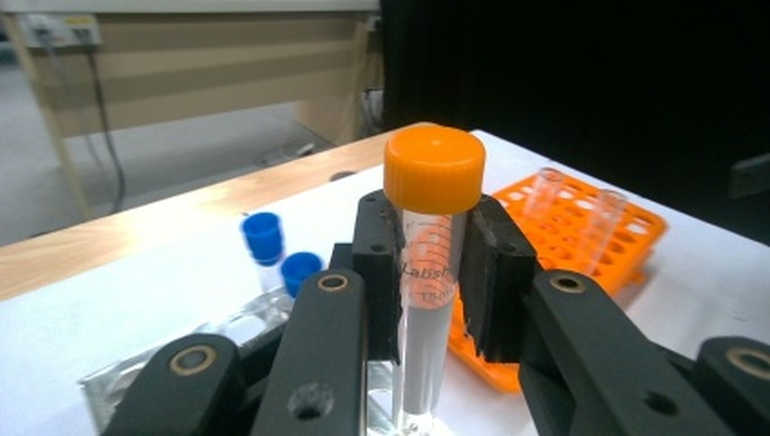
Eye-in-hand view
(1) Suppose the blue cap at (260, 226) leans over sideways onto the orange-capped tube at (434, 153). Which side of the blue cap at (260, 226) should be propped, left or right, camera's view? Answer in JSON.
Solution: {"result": "right"}
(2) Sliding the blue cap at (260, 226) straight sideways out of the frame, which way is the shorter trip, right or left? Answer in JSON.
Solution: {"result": "left"}
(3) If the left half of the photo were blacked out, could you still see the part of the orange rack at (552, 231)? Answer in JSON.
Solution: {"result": "yes"}
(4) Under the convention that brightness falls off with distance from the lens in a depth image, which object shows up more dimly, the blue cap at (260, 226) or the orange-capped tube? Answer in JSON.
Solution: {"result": "the blue cap"}
